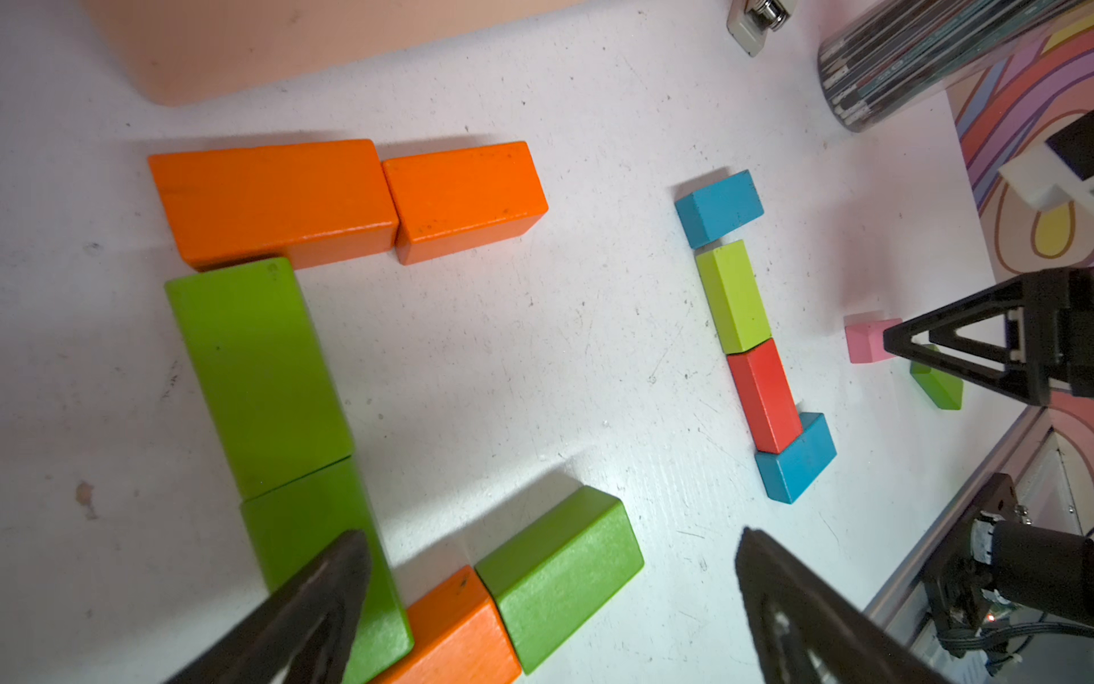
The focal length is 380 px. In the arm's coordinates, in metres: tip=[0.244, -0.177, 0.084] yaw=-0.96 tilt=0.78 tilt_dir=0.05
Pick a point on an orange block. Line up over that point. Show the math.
Orange block: pixel (298, 203)
Spot straight below the gripper: (469, 495)
Offset right in the picture ≈ -0.064 m
Offset up in the picture ≈ 0.091 m
Picture right, in the arm's axes = (cos(yaw), sin(yaw)) = (cos(-0.96), sin(-0.96)) = (0.574, -0.819)
Picture up, in the arm's axes = (-sin(yaw), cos(yaw)) = (0.819, 0.574)
Move = offset right * picture right + offset up * picture up = -0.064 * (0.574, -0.819) + 0.091 * (0.819, 0.574) = (0.038, 0.105) m
New position = tip + move = (0.244, -0.177) + (0.038, 0.105) = (0.282, -0.072) m
Distance to move = sqrt(0.038^2 + 0.105^2) = 0.112 m
Lined up before the move (within 0.02 m)? 0.112 >= 0.02, so no
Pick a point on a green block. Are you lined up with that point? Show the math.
Green block: pixel (564, 566)
Spot straight below the gripper: (469, 495)
Offset right in the picture ≈ 0.029 m
Offset up in the picture ≈ -0.021 m
Picture right, in the arm's axes = (cos(yaw), sin(yaw)) = (cos(-0.96), sin(-0.96)) = (0.574, -0.819)
Picture up, in the arm's axes = (-sin(yaw), cos(yaw)) = (0.819, 0.574)
Move = offset right * picture right + offset up * picture up = 0.029 * (0.574, -0.819) + (-0.021) * (0.819, 0.574) = (-0.001, -0.036) m
New position = tip + move = (0.244, -0.177) + (-0.001, -0.036) = (0.243, -0.213) m
Distance to move = sqrt((-0.001)^2 + (-0.036)^2) = 0.036 m
Lined up (within 0.02 m)? 0.036 >= 0.02, so no
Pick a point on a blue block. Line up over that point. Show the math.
Blue block: pixel (719, 207)
Spot straight below the gripper: (469, 495)
Offset right in the picture ≈ 0.140 m
Offset up in the picture ≈ 0.141 m
Picture right, in the arm's axes = (cos(yaw), sin(yaw)) = (cos(-0.96), sin(-0.96)) = (0.574, -0.819)
Picture up, in the arm's axes = (-sin(yaw), cos(yaw)) = (0.819, 0.574)
Move = offset right * picture right + offset up * picture up = 0.140 * (0.574, -0.819) + 0.141 * (0.819, 0.574) = (0.196, -0.034) m
New position = tip + move = (0.244, -0.177) + (0.196, -0.034) = (0.440, -0.211) m
Distance to move = sqrt(0.196^2 + (-0.034)^2) = 0.199 m
Lined up before the move (within 0.02 m)? 0.199 >= 0.02, so no
